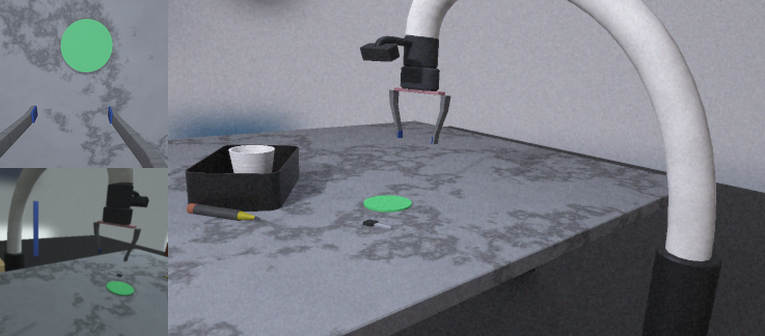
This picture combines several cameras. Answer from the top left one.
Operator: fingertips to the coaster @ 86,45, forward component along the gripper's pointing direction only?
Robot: 11.7 cm.
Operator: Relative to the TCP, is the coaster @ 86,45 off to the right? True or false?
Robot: True.
